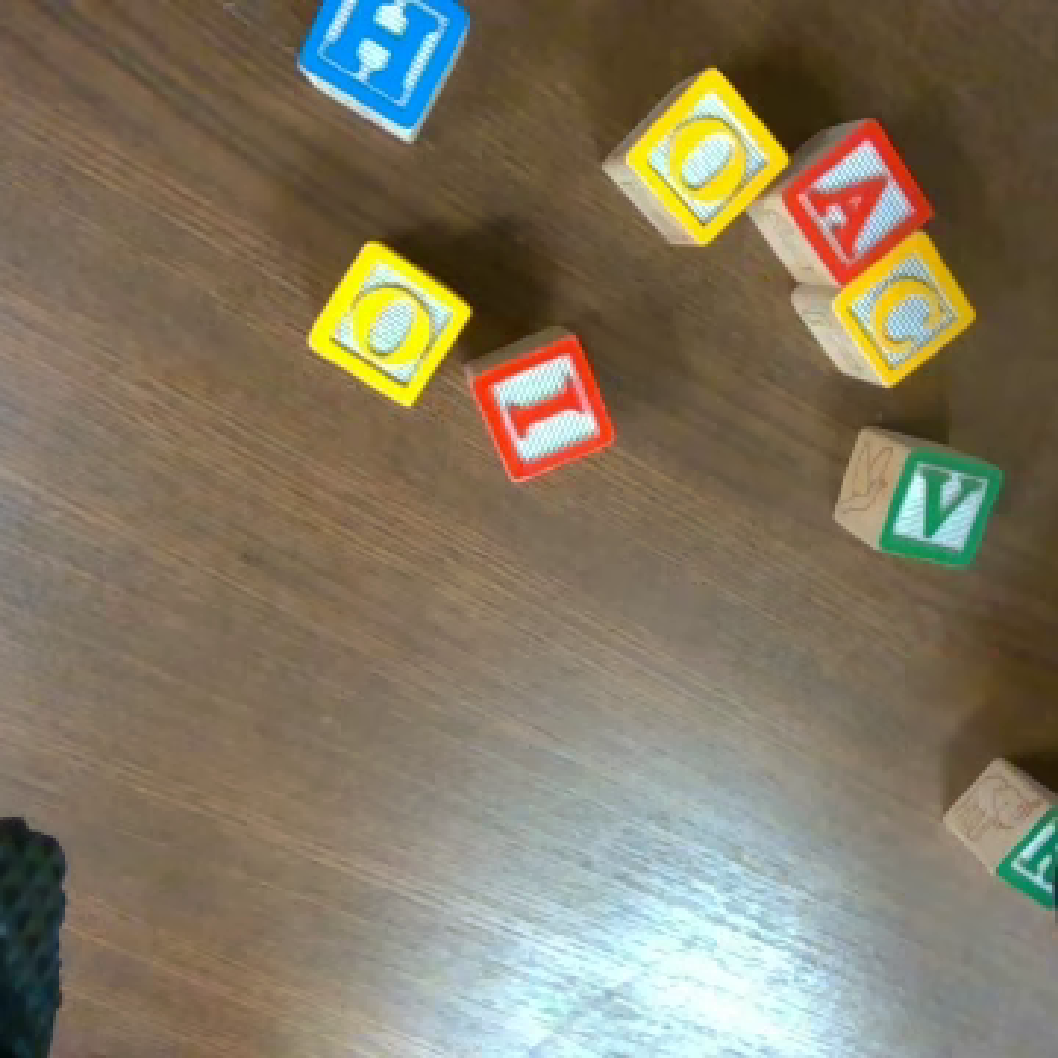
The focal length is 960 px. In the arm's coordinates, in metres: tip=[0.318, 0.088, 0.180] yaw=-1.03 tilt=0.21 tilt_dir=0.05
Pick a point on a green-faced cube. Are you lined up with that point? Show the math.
Green-faced cube: pixel (918, 498)
Spot straight below the gripper: (462, 471)
Gap right in the image ~ 0.125 m
Gap up in the image ~ -0.004 m
Image right, in the arm's axes = (cos(yaw), sin(yaw)) = (cos(-1.03), sin(-1.03)) = (0.515, -0.857)
Image up, in the arm's axes = (-sin(yaw), cos(yaw)) = (0.857, 0.515)
Move = gap right * image right + gap up * image up = 0.125 * (0.515, -0.857) + (-0.004) * (0.857, 0.515) = (0.061, -0.109) m
Target = tip + move = (0.318, 0.088) + (0.061, -0.109) = (0.379, -0.021) m
Length of the move = sqrt(0.061**2 + (-0.109)**2) = 0.125 m
Lined up (within 0.02 m)? 0.125 >= 0.02, so no
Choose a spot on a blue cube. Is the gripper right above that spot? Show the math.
Blue cube: pixel (383, 48)
Spot straight below the gripper: (462, 471)
Gap right in the image ~ -0.017 m
Gap up in the image ~ 0.105 m
Image right, in the arm's axes = (cos(yaw), sin(yaw)) = (cos(-1.03), sin(-1.03)) = (0.515, -0.857)
Image up, in the arm's axes = (-sin(yaw), cos(yaw)) = (0.857, 0.515)
Move = gap right * image right + gap up * image up = -0.017 * (0.515, -0.857) + 0.105 * (0.857, 0.515) = (0.081, 0.069) m
Target = tip + move = (0.318, 0.088) + (0.081, 0.069) = (0.399, 0.157) m
Length of the move = sqrt(0.081**2 + 0.069**2) = 0.106 m
Lined up (within 0.02 m)? 0.106 >= 0.02, so no
